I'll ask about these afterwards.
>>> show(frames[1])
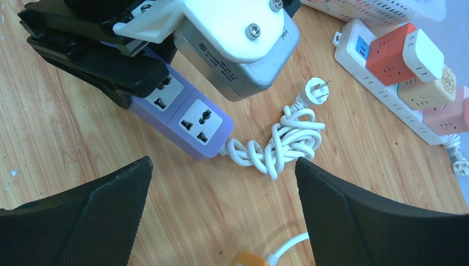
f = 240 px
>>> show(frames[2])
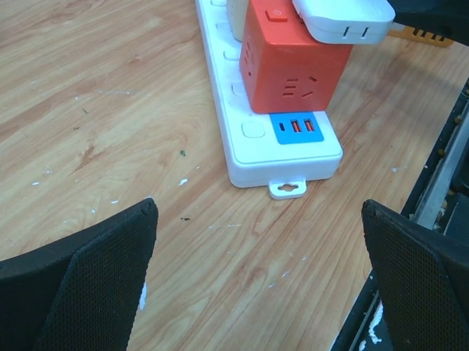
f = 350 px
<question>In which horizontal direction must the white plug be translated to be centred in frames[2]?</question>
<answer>Left</answer>
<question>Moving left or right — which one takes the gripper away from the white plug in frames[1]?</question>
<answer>Left</answer>
